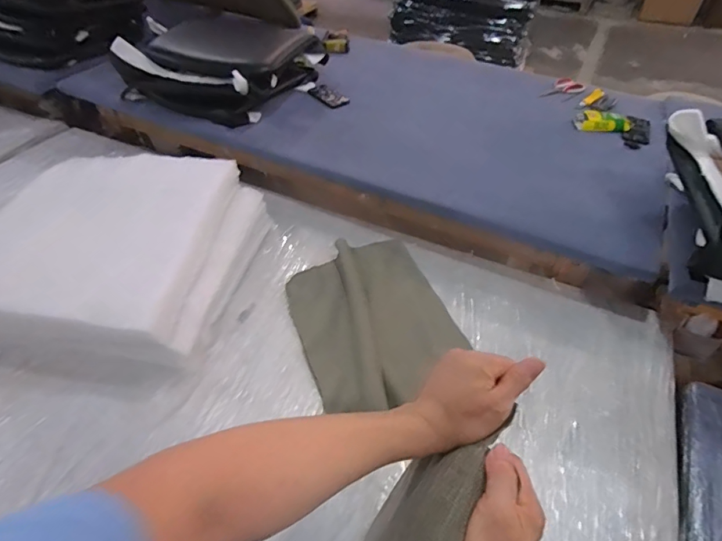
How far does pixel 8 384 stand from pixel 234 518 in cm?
85.6

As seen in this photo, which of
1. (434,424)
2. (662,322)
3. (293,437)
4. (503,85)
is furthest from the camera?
(503,85)

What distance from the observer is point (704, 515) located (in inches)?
29.38

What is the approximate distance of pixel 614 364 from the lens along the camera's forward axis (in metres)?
0.962

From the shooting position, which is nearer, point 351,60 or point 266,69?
point 266,69

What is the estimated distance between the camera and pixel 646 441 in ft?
2.749

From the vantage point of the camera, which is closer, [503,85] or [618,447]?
[618,447]

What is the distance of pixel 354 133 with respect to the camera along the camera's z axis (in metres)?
1.429

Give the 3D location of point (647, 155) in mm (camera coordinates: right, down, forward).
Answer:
(848, -341, 1314)

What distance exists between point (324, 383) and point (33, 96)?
5.410 ft

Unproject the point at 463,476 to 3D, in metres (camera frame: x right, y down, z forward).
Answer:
(0.090, 0.181, 0.391)

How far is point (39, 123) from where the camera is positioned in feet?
5.322

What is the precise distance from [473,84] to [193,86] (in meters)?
1.006

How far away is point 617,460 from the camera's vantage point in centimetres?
80.4

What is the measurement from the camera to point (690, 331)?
1.048 m

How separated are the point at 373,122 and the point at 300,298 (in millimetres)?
692

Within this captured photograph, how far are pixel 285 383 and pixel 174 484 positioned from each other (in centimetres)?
60.7

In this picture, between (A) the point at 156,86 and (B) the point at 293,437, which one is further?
(A) the point at 156,86

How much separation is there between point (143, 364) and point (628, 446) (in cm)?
94.6

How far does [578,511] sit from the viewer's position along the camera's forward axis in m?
0.752

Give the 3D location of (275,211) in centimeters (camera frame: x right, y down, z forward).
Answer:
(-24.3, -16.7, 126.3)

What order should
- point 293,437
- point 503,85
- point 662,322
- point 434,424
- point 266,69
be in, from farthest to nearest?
point 503,85, point 266,69, point 662,322, point 434,424, point 293,437

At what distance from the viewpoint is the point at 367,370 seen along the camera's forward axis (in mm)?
934
